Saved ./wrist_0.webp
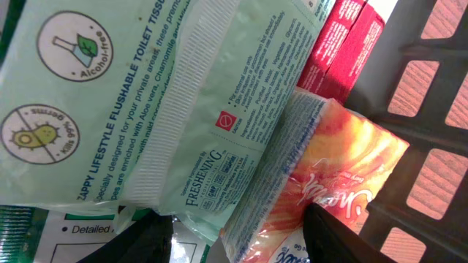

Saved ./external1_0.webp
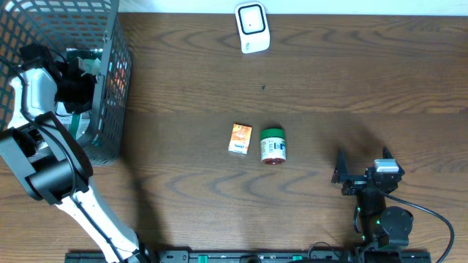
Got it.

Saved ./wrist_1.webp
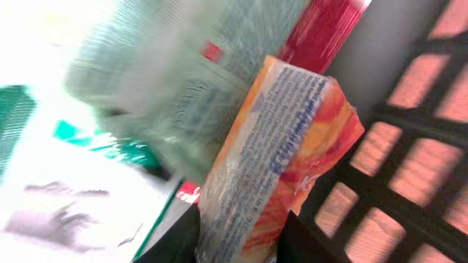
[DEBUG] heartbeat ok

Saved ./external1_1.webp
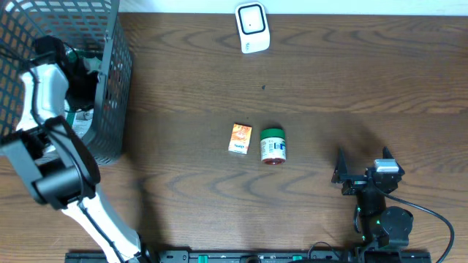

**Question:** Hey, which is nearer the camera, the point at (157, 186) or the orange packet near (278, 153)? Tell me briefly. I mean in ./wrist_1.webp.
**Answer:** Looks like the orange packet near (278, 153).

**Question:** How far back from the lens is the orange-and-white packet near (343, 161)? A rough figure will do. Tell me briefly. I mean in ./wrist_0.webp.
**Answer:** The orange-and-white packet near (343, 161) sits about 0.09 m away.

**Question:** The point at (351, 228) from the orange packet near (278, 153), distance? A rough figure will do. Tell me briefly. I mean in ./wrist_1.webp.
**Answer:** The distance is about 0.07 m.

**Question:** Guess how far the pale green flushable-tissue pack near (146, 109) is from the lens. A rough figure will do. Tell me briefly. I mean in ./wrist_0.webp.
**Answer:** 0.06 m, roughly.

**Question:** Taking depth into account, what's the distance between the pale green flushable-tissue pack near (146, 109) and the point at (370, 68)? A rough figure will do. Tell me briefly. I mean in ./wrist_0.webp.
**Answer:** ~0.11 m

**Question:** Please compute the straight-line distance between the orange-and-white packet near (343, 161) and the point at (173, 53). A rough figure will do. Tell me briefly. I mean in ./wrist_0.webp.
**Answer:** Estimated: 0.07 m.

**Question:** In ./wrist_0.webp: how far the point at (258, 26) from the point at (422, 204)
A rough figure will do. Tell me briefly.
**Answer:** approx 0.09 m

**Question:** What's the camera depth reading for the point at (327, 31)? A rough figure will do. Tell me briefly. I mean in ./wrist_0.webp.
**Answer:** Looks like 0.10 m.

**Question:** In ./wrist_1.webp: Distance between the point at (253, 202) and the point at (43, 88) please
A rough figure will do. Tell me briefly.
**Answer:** It's about 0.08 m.

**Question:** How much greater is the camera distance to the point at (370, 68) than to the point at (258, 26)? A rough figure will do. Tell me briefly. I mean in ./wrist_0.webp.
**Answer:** By about 0.05 m.

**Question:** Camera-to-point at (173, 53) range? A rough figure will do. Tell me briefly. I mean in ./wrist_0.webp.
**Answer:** The point at (173, 53) sits about 0.06 m away.

